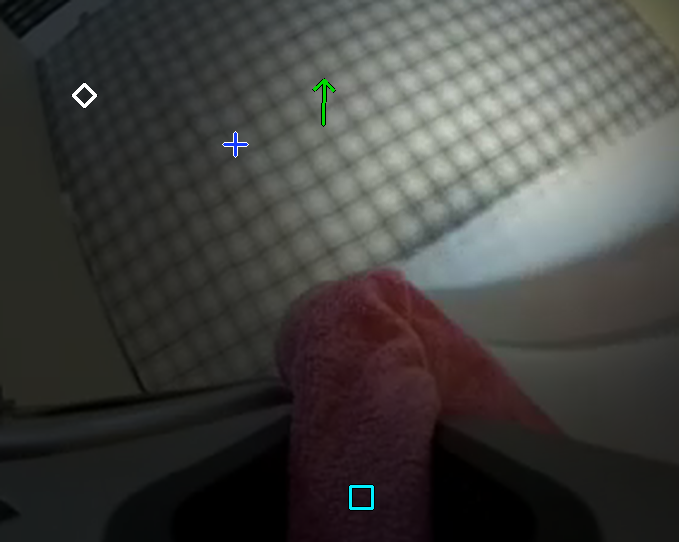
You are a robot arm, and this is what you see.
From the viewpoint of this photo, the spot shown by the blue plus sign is 0.84 m away.
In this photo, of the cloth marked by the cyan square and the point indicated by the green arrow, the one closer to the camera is the cloth marked by the cyan square.
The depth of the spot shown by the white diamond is 0.91 m.
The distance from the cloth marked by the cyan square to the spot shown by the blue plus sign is 0.87 m.
